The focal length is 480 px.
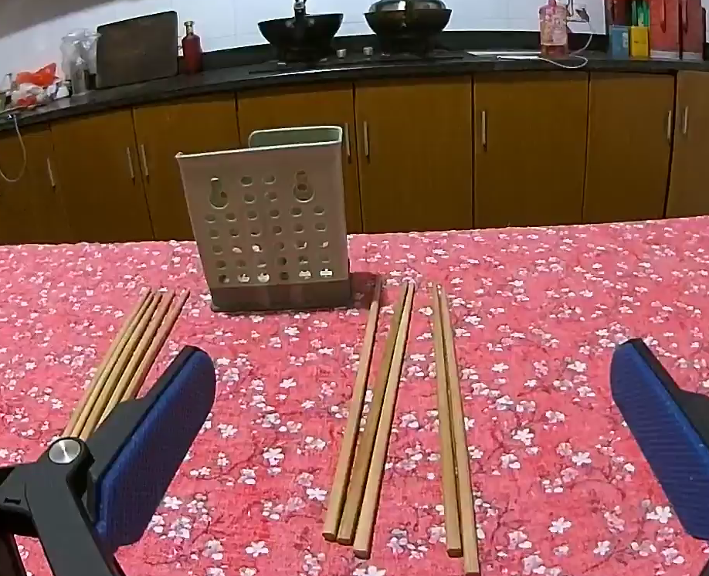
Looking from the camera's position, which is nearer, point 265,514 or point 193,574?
point 193,574

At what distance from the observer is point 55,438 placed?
0.272 metres

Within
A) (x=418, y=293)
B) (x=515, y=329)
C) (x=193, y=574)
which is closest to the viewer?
(x=193, y=574)

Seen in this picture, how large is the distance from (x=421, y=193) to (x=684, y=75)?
108.9cm

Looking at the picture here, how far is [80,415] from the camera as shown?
294 mm

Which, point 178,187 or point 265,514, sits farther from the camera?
point 178,187

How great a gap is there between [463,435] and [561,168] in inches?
57.40

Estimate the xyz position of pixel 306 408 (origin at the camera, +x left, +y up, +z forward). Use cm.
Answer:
(3.2, -7.8, 30.0)

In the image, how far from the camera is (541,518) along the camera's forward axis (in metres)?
0.207

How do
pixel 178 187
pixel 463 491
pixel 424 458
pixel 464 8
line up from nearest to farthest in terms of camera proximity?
pixel 463 491, pixel 424 458, pixel 178 187, pixel 464 8

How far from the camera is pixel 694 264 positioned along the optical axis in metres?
0.403

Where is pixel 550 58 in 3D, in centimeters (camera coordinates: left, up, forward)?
(-63.8, 74.6, 133.9)

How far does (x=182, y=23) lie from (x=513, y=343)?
2.021 meters

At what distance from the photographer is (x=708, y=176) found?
1480mm

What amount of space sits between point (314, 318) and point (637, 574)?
305 millimetres

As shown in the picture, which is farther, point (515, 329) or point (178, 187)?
point (178, 187)

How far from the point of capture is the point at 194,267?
0.495 m

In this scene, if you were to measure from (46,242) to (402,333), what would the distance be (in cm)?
180.2

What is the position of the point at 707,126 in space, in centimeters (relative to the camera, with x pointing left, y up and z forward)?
(-134.8, 57.6, 137.8)

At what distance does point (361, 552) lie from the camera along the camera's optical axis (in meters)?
0.202

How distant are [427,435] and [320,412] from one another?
6.9 centimetres

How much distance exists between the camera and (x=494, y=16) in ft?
5.622

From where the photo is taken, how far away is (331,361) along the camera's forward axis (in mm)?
344
